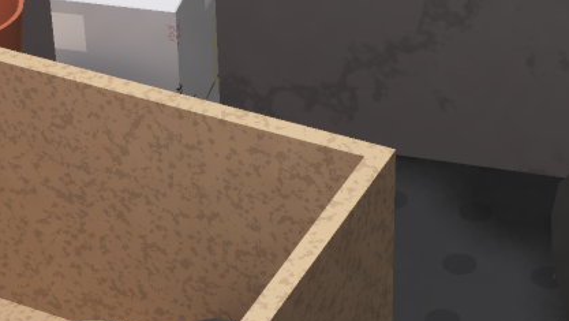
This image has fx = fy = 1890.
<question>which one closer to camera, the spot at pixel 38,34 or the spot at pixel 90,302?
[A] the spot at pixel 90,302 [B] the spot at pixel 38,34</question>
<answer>[A]</answer>
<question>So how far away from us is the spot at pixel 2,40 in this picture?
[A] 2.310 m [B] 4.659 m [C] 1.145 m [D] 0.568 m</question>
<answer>[C]</answer>
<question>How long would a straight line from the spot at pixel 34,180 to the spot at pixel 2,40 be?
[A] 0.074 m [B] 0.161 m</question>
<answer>[B]</answer>
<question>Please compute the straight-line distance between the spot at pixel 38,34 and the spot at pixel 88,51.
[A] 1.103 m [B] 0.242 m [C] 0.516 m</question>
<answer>[C]</answer>
